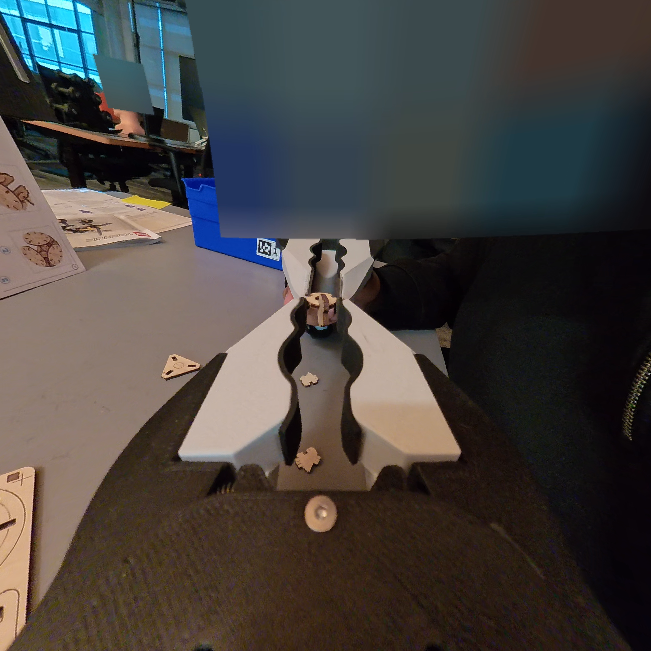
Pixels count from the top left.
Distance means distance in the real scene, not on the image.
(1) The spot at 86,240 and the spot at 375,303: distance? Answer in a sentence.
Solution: The real-world distance between the spot at 86,240 and the spot at 375,303 is approximately 41.2 cm.
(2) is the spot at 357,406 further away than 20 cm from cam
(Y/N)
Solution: N.
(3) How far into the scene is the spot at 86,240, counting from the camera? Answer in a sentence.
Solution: Relative to the camera, the spot at 86,240 sits at a depth of 38.9 cm.
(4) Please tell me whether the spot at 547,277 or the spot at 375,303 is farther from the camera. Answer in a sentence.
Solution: As for the spot at 547,277 and the spot at 375,303, the farther away is the spot at 375,303.
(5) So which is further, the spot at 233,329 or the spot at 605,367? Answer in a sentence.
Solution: In terms of distance to the camera, between the spot at 233,329 and the spot at 605,367 the larger belongs to the spot at 233,329.
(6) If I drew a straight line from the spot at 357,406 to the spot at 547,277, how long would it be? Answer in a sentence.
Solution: The straight-line distance between the spot at 357,406 and the spot at 547,277 is 20.9 cm.
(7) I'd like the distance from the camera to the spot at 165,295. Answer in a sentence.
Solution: In camera coordinates, the spot at 165,295 has a depth of 32.5 cm.
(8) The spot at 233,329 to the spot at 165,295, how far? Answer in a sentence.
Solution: Measured point to point, the spot at 233,329 and the spot at 165,295 are 10.2 cm apart.
